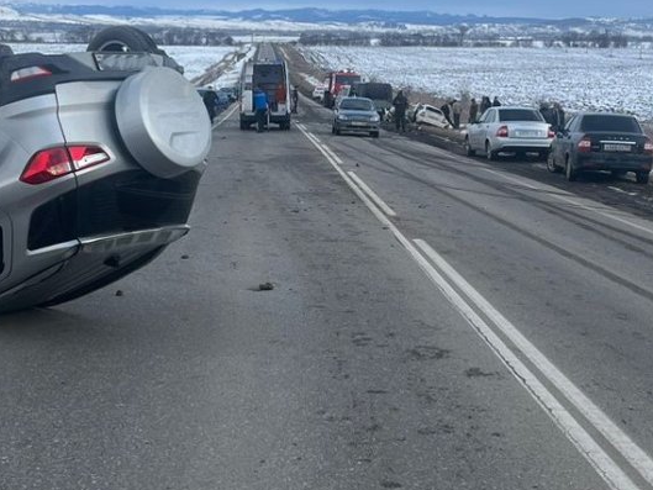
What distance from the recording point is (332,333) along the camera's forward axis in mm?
8685

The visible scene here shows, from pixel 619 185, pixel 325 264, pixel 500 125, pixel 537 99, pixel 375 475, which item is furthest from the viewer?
pixel 537 99

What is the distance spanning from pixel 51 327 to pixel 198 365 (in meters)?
1.66

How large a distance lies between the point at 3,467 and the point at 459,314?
16.1 feet

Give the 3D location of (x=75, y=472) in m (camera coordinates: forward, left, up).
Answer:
(5.49, 1.22, -1.10)

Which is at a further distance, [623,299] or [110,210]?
[623,299]

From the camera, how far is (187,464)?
18.5 ft

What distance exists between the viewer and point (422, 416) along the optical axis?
6546 millimetres

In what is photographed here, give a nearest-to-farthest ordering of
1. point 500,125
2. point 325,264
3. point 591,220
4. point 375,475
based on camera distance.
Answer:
point 375,475
point 325,264
point 591,220
point 500,125

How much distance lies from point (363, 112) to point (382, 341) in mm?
30939

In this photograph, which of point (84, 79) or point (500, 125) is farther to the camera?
point (500, 125)

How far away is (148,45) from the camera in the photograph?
8.88 metres

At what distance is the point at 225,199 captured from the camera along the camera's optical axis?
61.5 feet

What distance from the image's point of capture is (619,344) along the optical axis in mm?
8654

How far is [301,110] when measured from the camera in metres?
61.0

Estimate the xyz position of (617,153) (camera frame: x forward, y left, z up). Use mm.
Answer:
(23722, -6175, 1936)

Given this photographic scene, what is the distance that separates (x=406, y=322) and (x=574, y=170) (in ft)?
53.3

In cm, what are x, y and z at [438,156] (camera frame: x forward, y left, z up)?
(3168, -318, 252)

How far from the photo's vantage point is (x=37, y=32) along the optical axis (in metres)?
45.5

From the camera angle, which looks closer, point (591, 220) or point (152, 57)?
point (152, 57)

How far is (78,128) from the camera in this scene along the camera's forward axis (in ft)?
23.5

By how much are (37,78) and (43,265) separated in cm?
124

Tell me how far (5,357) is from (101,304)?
1.97 m
